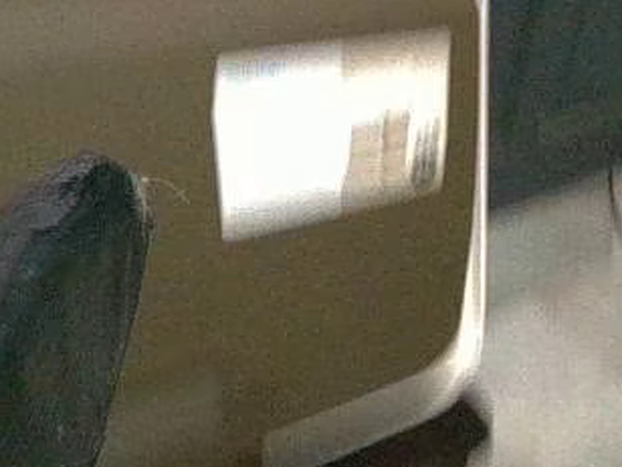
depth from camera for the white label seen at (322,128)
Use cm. 30.3 cm.
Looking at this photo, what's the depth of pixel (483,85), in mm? I'd estimate 335 mm.
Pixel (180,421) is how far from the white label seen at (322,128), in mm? The distance is about 126 mm.
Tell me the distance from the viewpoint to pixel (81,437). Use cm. Maybe 8.4 cm.
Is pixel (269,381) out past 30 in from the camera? no
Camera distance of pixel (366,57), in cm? Approximately 30.3 cm.
